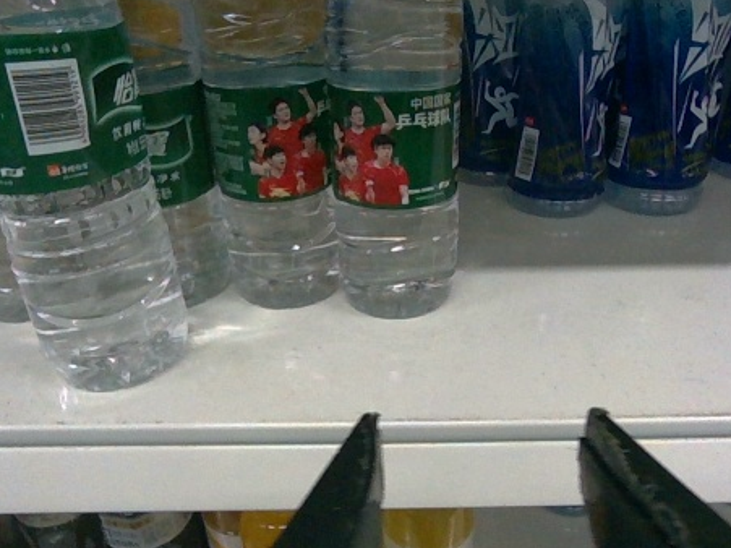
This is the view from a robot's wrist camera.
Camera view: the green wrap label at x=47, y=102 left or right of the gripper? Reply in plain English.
With respect to the fingers, the green wrap label at x=47, y=102 is located on the left.
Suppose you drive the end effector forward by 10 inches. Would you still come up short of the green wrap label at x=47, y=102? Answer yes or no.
No.
